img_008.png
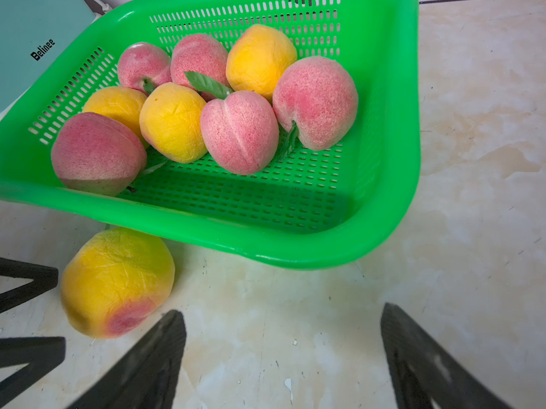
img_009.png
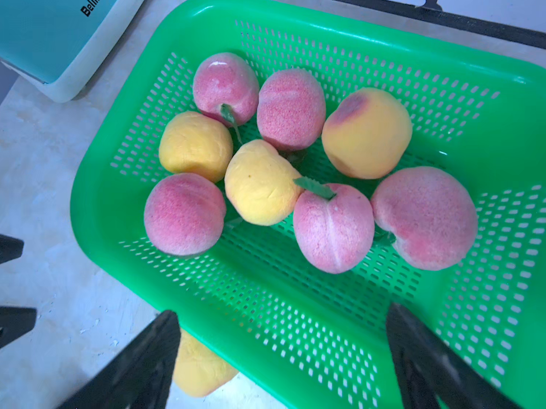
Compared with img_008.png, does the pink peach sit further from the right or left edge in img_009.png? right
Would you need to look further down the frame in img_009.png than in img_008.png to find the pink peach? yes
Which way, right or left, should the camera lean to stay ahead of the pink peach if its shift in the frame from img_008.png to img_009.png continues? left
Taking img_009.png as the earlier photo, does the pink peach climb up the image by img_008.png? yes
